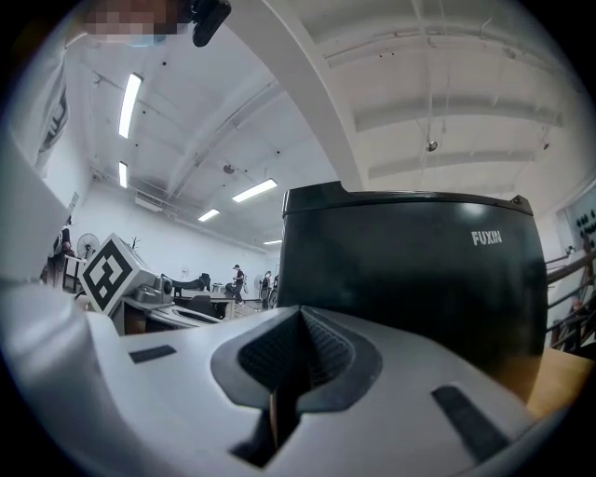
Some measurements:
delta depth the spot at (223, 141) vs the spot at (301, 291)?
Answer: 2.09 meters.
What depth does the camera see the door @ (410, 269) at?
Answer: 0.10 meters.
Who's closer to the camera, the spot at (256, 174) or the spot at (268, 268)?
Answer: The spot at (256, 174).
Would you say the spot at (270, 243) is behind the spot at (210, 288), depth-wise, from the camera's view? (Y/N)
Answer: Y.
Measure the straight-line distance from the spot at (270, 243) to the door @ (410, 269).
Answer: 6.81 meters.
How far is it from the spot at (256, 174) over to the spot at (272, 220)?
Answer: 2.73 meters.
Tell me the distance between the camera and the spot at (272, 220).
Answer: 6.07 meters.
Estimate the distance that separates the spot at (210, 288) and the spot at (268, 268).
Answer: 2.71 meters.
